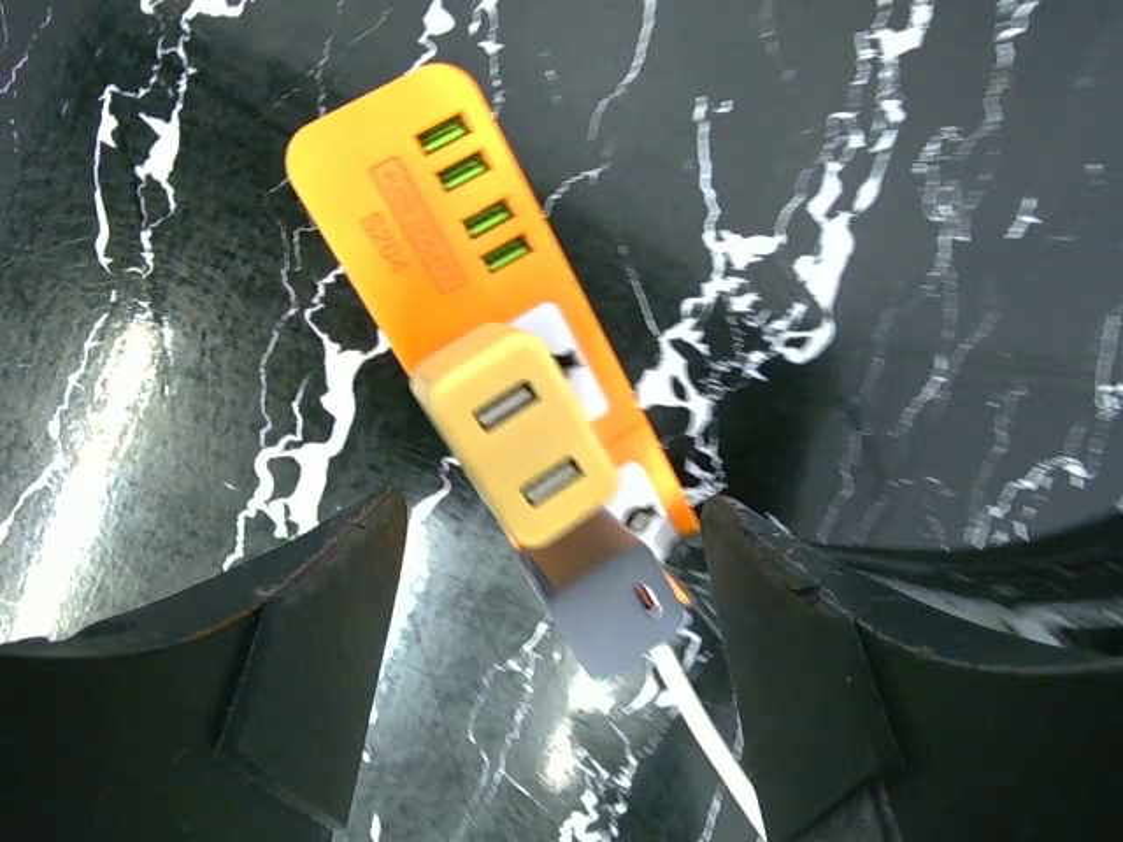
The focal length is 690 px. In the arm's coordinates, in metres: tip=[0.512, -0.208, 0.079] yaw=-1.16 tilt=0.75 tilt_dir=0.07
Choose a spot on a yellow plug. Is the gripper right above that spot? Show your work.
Yellow plug: pixel (523, 439)
Where the gripper would land: (555, 516)
Offset right in the picture ≈ -0.010 m
Offset up in the picture ≈ 0.020 m
Picture right, in the arm's axes = (cos(yaw), sin(yaw)) = (cos(-1.16), sin(-1.16)) = (0.399, -0.917)
Picture up, in the arm's axes = (-sin(yaw), cos(yaw)) = (0.917, 0.399)
Move = offset right · picture right + offset up · picture up = -0.010 · (0.399, -0.917) + 0.020 · (0.917, 0.399) = (0.014, 0.017) m
Target = tip + move = (0.512, -0.208) + (0.014, 0.017) = (0.526, -0.191) m
Distance to move = √(0.014² + 0.017²) = 0.022 m
Lined up (within 0.02 m)? 0.022 ≥ 0.02, so no
